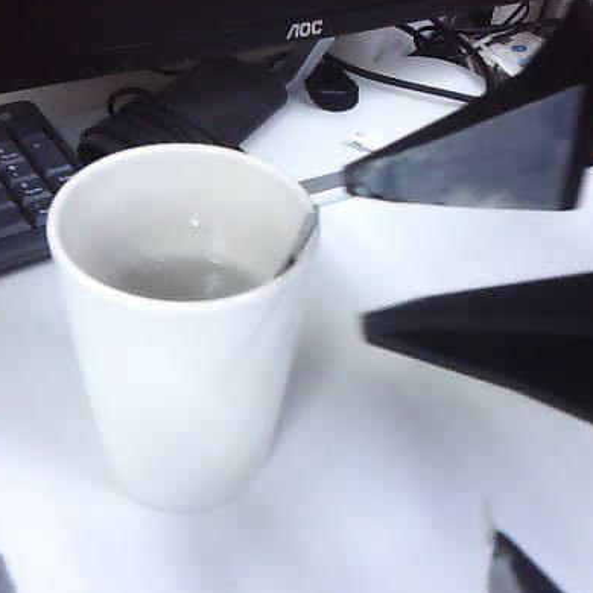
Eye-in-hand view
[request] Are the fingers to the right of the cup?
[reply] Yes.
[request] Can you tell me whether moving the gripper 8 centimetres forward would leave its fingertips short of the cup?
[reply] Yes.
